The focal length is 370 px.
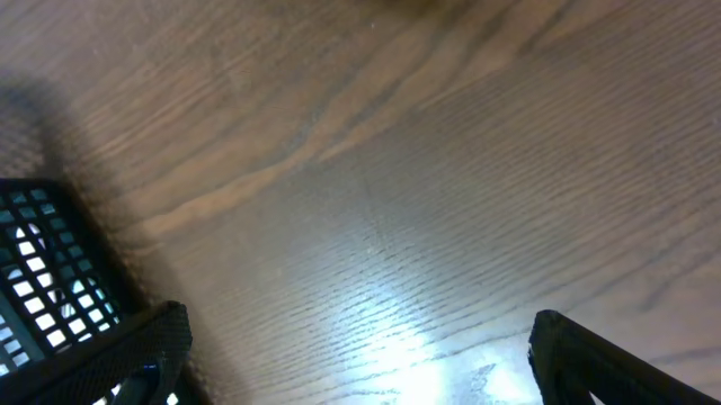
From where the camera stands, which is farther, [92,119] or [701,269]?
[92,119]

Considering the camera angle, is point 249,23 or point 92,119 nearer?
point 249,23

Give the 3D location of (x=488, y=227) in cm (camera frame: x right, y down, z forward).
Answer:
(8.6, 1.8, 24.0)

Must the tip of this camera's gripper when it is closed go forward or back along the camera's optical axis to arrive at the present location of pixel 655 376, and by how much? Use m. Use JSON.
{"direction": "back", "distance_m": 0.032}

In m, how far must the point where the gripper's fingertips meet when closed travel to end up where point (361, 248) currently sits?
0.162

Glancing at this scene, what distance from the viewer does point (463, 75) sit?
22.6 centimetres

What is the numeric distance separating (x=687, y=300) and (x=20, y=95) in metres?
0.493

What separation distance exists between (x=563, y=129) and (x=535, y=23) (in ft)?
0.215

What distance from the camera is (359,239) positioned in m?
0.256

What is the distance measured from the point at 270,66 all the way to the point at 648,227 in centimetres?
26.1

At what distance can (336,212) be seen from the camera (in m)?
0.255

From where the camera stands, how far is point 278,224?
264mm

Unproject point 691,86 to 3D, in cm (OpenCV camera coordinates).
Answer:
(19.0, -6.5, 20.6)

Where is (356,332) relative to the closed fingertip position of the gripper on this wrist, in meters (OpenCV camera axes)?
(0.000, 0.062, 0.175)

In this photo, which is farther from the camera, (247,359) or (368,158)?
(247,359)

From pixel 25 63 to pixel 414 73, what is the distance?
0.959 ft

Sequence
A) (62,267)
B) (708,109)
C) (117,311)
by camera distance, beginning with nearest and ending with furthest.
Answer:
(708,109) < (62,267) < (117,311)

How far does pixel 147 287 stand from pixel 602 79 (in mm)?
354

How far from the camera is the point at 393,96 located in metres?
0.235

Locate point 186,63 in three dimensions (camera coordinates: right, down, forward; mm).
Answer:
(-119, -96, 254)

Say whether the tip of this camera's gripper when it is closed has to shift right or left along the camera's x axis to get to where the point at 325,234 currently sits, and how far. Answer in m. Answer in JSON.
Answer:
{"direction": "left", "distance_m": 0.023}

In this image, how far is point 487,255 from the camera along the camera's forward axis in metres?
0.243

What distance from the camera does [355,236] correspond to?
256 millimetres

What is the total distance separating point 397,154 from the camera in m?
0.241

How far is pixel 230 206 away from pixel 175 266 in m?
0.070

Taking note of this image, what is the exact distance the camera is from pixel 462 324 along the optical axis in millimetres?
255

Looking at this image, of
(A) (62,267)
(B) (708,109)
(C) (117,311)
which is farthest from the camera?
(C) (117,311)
